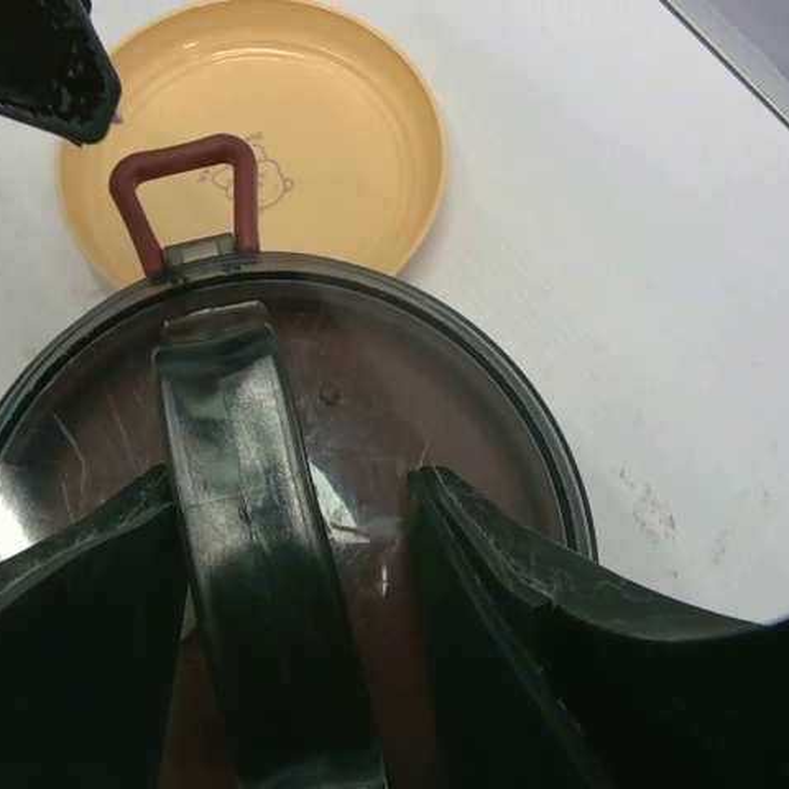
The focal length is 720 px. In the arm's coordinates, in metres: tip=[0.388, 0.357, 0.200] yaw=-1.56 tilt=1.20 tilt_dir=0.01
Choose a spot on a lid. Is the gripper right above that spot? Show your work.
Lid: at (411, 395)
Where the gripper would land: (297, 480)
Offset right in the picture ≈ 0.026 m
Offset up in the picture ≈ 0.024 m
Picture right, in the arm's axes = (cos(yaw), sin(yaw)) = (cos(-1.56), sin(-1.56)) = (0.011, -1.000)
Picture up, in the arm's axes = (-sin(yaw), cos(yaw)) = (1.000, 0.011)
Move = offset right × picture right + offset up × picture up = 0.026 × (0.011, -1.000) + 0.024 × (1.000, 0.011) = (0.024, -0.026) m
Goal = tip + move = (0.388, 0.357) + (0.024, -0.026) = (0.412, 0.331) m
Distance to move = √(0.024² + (-0.026)²) = 0.035 m
Lined up (within 0.02 m)? 0.035 ≥ 0.02, so no
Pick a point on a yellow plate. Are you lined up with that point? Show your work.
Yellow plate: at (262, 69)
Where the gripper would land: (297, 480)
Offset right in the picture ≈ -0.025 m
Offset up in the picture ≈ 0.272 m
Picture right, in the arm's axes = (cos(yaw), sin(yaw)) = (cos(-1.56), sin(-1.56)) = (0.011, -1.000)
Picture up, in the arm's axes = (-sin(yaw), cos(yaw)) = (1.000, 0.011)
Move = offset right × picture right + offset up × picture up = -0.025 × (0.011, -1.000) + 0.272 × (1.000, 0.011) = (0.272, 0.028) m
Goal = tip + move = (0.388, 0.357) + (0.272, 0.028) = (0.660, 0.385) m
Distance to move = √(0.272² + 0.028²) = 0.273 m
Lined up (within 0.02 m)? 0.273 ≥ 0.02, so no
